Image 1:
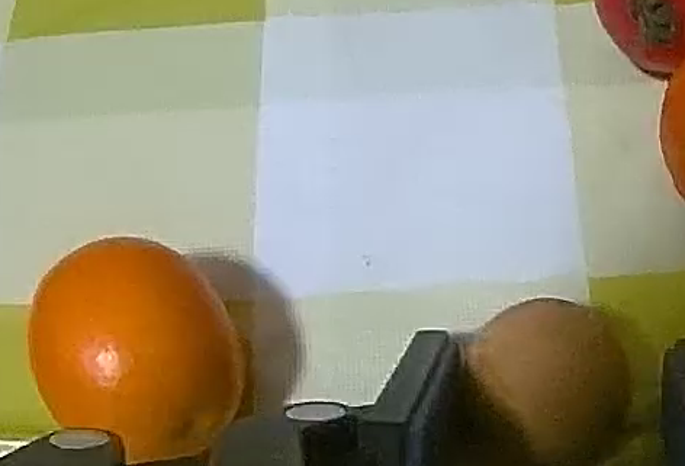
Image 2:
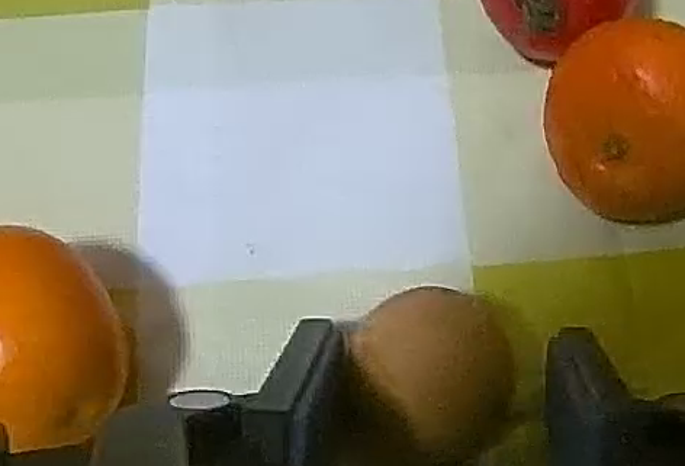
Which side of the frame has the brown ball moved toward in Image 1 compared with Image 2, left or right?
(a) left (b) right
(b)
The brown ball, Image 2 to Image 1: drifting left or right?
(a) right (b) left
(a)
